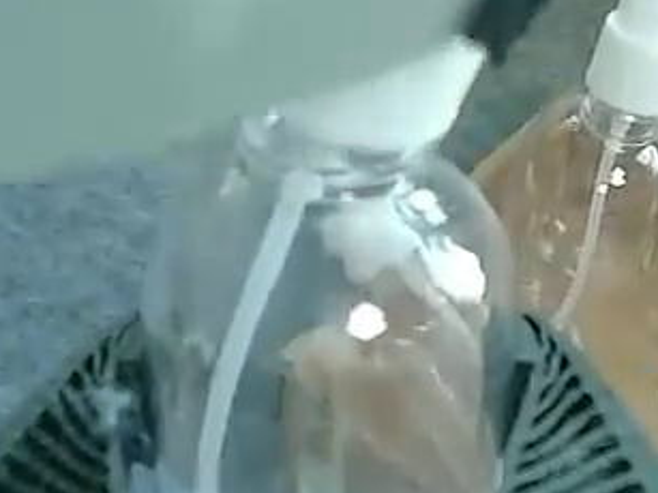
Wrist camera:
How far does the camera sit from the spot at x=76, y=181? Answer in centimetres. Depth: 33.0 centimetres.
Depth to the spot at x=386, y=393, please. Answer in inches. Close to 4.2 inches.
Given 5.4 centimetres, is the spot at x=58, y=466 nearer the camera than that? no
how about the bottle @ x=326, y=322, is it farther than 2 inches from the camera yes
